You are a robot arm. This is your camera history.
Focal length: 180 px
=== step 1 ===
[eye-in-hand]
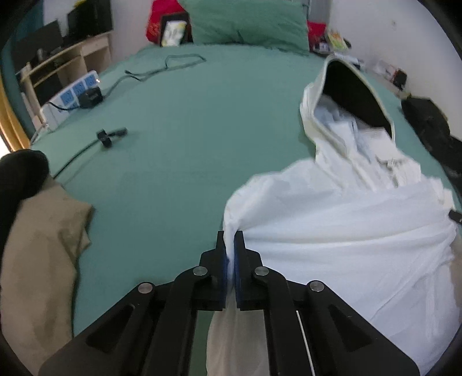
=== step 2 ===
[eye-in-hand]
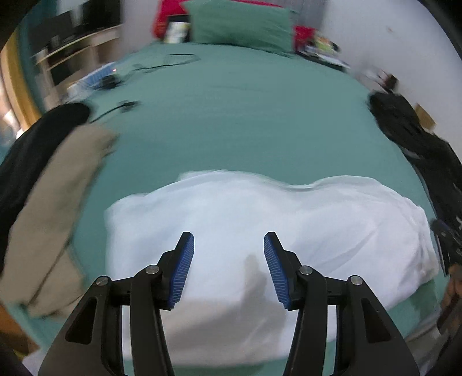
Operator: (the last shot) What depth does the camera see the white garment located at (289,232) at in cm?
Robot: 19.0 cm
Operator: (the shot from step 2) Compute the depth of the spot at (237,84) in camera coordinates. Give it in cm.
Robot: 43.0 cm
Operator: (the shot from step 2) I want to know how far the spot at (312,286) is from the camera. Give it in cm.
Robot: 6.2 cm
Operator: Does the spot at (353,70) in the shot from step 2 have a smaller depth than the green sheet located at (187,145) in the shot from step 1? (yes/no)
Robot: no
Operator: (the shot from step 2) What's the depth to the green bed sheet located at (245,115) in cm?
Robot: 33.7 cm
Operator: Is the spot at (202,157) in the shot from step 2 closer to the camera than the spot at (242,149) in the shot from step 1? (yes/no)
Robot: no
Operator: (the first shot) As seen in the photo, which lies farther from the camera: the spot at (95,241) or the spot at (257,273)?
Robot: the spot at (95,241)
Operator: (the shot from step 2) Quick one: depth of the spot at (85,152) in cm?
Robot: 18.8 cm
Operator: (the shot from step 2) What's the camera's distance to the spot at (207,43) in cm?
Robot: 80.0 cm
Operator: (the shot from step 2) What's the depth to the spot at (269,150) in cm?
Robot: 28.4 cm
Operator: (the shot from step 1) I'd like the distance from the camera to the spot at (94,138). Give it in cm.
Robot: 20.8 cm
